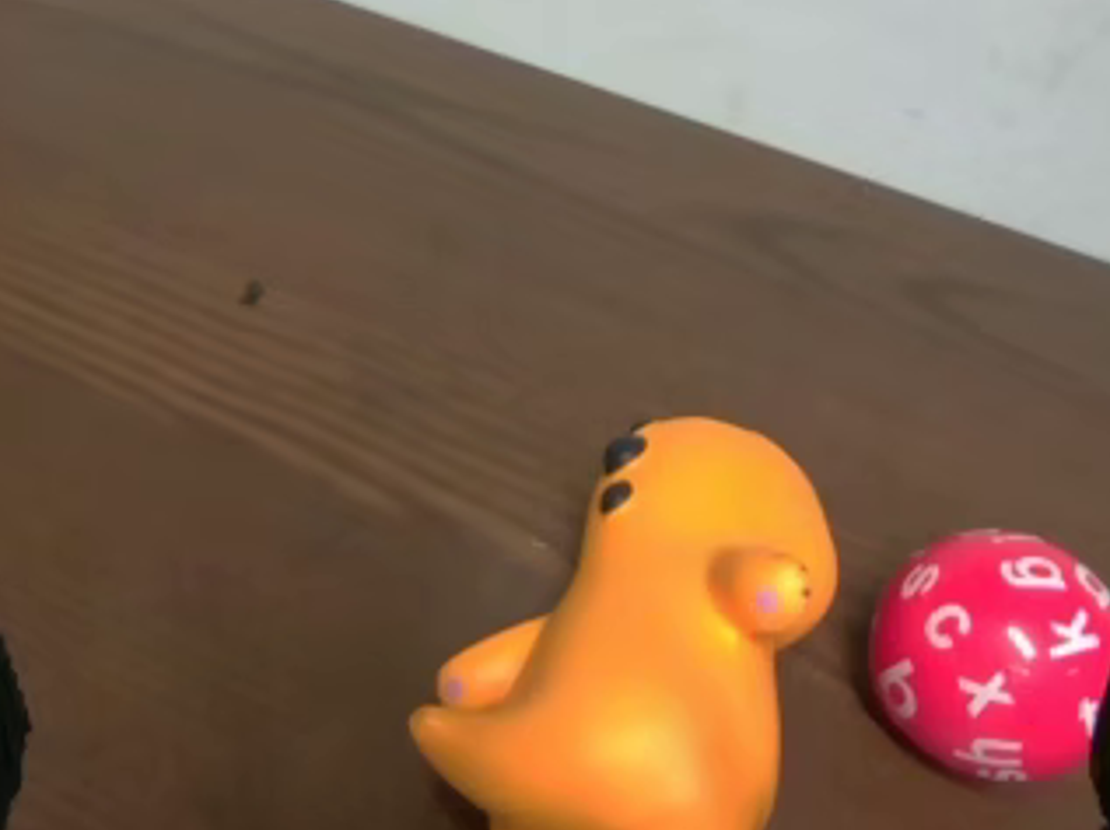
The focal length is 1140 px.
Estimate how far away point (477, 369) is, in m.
0.40
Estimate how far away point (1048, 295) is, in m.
0.55
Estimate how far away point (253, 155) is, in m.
0.49
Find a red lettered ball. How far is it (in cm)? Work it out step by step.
Pixel: (1003, 653)
Edges: (955, 770), (1025, 535)
Size in pixels = √((1025 − 955)² + (770 − 535)²) = 245 px
True size ≈ 6.2 cm
Distance from the camera = focal length × true size ÷ size in pixels = 1140 × 6.2 ÷ 245 = 28.8 cm
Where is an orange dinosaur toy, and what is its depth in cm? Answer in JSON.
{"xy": [660, 660], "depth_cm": 23.3}
